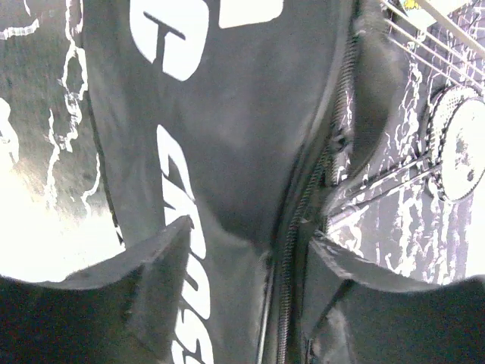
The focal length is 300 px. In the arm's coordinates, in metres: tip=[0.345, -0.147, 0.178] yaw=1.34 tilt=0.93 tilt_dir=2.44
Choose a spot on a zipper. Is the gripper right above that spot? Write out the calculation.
Zipper: pixel (299, 235)
Spot straight below the gripper: (239, 223)
Error right in the picture ≈ 0.006 m
Error up in the picture ≈ 0.001 m
Picture right, in the arm's axes = (cos(yaw), sin(yaw)) = (cos(1.34), sin(1.34)) = (0.229, 0.973)
Picture up, in the arm's axes = (-sin(yaw), cos(yaw)) = (-0.973, 0.229)
Move = error right × picture right + error up × picture up = 0.006 × (0.229, 0.973) + 0.001 × (-0.973, 0.229) = (0.000, 0.006) m
Goal = tip + move = (0.345, -0.147) + (0.000, 0.006) = (0.345, -0.141) m
Length of the move = √(0.000² + 0.006²) = 0.006 m
Lined up (within 0.02 m)? 0.006 < 0.02, so yes
